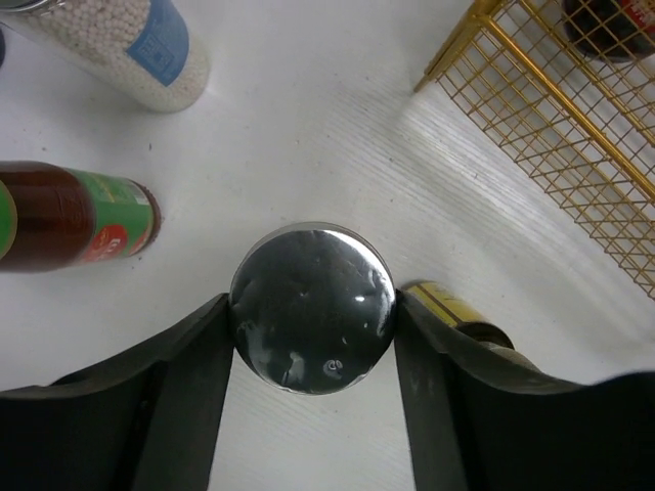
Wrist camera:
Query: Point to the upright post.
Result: There isn't an upright post in this view.
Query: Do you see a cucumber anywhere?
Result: no
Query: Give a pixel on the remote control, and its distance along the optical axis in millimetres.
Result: I can't see the remote control here.
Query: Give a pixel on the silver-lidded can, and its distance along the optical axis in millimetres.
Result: (312, 295), 126 mm
